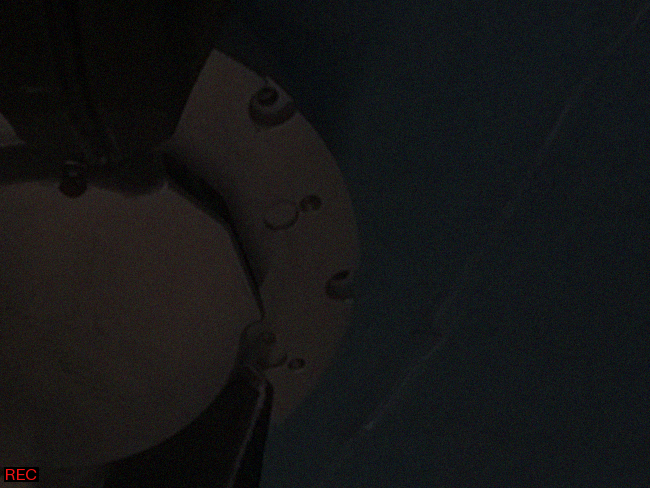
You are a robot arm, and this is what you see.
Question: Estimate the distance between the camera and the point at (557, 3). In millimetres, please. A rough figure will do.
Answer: 145 mm or so.

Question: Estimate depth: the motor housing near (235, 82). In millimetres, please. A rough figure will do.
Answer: Roughly 103 mm from the viewpoint.

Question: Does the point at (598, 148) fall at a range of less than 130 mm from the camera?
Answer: No.

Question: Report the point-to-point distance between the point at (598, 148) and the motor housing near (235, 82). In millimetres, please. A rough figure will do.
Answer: Close to 92 mm.

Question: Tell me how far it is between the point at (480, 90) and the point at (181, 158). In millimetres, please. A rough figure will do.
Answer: Best guess: 68 mm.

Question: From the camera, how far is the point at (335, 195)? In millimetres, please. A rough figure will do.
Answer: 118 mm.

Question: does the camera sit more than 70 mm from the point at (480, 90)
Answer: Yes.

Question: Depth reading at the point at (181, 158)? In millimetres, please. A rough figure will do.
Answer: 107 mm or so.

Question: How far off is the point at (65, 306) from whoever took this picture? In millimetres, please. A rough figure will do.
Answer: The camera is 107 mm from the point at (65, 306).

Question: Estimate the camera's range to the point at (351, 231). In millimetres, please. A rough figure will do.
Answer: Its depth is about 122 mm.

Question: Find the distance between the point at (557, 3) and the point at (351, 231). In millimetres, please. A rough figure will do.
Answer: Looks like 59 mm.

